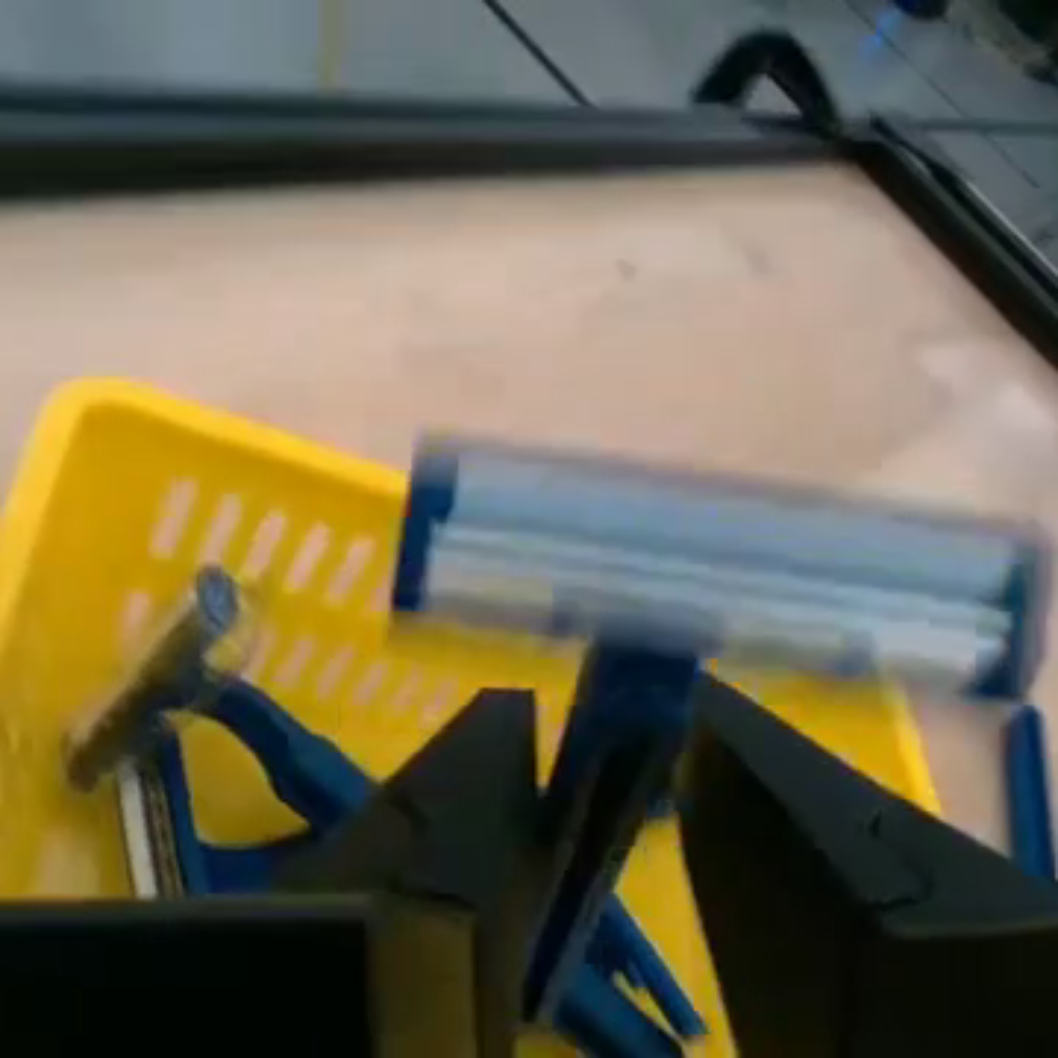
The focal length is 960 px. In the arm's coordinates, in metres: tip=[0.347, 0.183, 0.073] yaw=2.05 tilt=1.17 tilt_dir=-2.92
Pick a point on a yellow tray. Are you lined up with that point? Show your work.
Yellow tray: at (163, 486)
Where the gripper would land if lowered vertically: (341, 922)
Offset right in the picture ~ -0.052 m
Offset up in the picture ~ 0.030 m
Picture right, in the arm's axes = (cos(yaw), sin(yaw)) = (cos(2.05), sin(2.05)) = (-0.461, 0.887)
Picture up, in the arm's axes = (-sin(yaw), cos(yaw)) = (-0.887, -0.461)
Move = offset right * picture right + offset up * picture up = -0.052 * (-0.461, 0.887) + 0.030 * (-0.887, -0.461) = (-0.003, -0.060) m
New position = tip + move = (0.347, 0.183) + (-0.003, -0.060) = (0.344, 0.123) m
Distance to move = sqrt((-0.003)**2 + (-0.060)**2) = 0.060 m
Lined up (within 0.02 m)? 0.060 >= 0.02, so no
